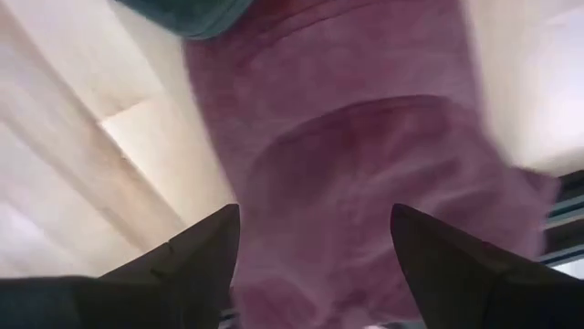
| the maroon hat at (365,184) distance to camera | 12.2 cm. |
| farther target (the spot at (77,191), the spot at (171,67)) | The spot at (77,191). |
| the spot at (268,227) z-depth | 13.4 cm. |
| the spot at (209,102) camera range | 14.5 cm. |
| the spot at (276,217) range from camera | 13.2 cm. |
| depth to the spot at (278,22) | 10.7 cm. |
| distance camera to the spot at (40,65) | 15.0 cm. |
